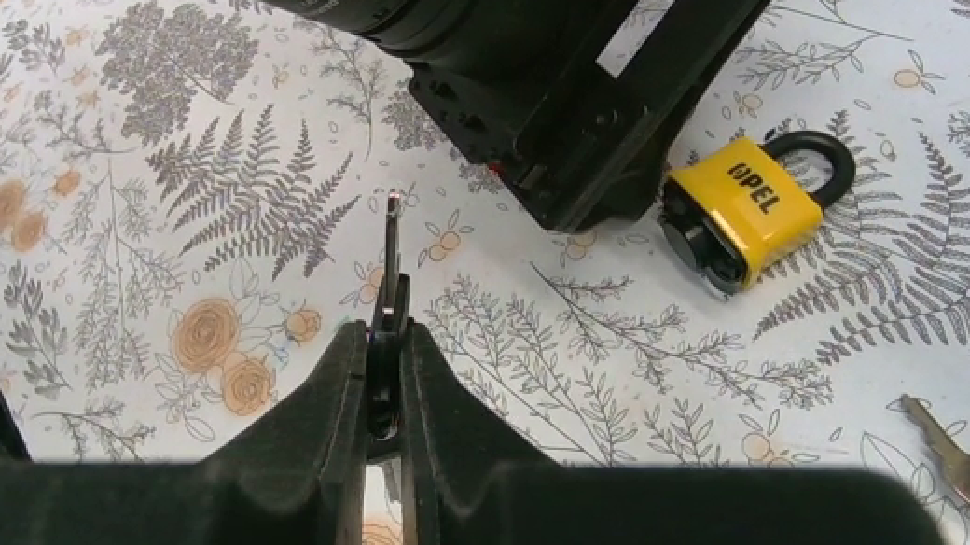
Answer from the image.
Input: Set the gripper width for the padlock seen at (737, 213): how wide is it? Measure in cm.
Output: roughly 4.4 cm
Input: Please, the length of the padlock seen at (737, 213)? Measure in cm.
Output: roughly 7.3 cm
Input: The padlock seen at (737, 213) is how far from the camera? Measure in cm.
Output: roughly 26.2 cm
